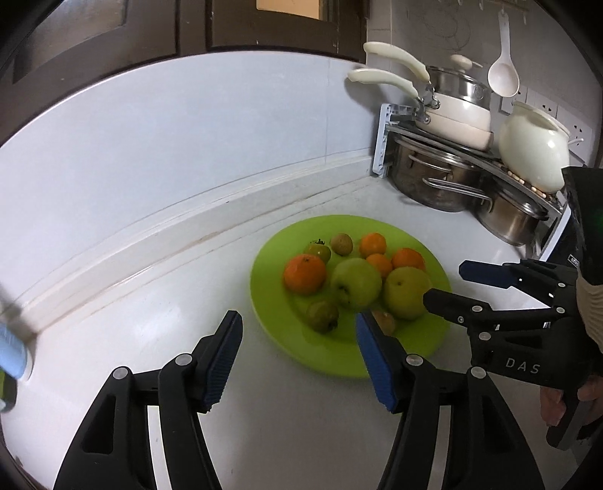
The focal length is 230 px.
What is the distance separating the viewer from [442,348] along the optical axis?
0.185 meters

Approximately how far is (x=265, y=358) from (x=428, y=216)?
35.4 cm

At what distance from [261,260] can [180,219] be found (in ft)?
0.420

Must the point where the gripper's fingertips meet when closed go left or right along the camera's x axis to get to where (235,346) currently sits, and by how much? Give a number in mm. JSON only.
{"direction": "left", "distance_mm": 31}

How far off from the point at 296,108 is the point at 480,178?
0.375 meters

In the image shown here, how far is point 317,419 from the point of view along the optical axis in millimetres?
147

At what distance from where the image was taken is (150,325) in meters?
0.204

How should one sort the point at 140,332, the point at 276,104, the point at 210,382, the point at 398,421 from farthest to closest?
the point at 276,104, the point at 140,332, the point at 398,421, the point at 210,382

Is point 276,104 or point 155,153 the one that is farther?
point 276,104

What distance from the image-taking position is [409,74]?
314mm

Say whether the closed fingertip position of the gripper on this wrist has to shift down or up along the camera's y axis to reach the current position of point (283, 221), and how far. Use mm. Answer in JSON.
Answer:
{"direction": "up", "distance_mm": 85}

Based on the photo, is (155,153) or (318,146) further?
(318,146)

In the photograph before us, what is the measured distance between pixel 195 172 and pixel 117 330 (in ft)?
0.708

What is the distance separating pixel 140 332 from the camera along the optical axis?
19.6 centimetres

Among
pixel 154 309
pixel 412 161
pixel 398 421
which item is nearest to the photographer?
pixel 398 421

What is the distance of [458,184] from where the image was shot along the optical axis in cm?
32.0

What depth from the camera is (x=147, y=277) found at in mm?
254

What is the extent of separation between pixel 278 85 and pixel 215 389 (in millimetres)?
341

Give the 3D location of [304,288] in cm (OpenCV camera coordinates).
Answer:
(0.5, 3.2, 21.9)

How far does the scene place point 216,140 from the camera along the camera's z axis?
0.839 feet

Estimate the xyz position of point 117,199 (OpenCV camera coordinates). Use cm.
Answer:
(-21.7, -6.7, 20.8)

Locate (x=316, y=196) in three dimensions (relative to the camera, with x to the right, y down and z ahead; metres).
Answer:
(0.031, -0.105, 0.400)

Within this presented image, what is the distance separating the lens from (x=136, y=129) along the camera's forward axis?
18.1cm

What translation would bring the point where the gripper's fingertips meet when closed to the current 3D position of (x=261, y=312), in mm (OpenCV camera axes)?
(-34, 17, 71)

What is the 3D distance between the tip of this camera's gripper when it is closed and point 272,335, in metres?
0.066

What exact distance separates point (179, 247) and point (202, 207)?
2.49 inches

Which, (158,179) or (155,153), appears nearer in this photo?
(155,153)
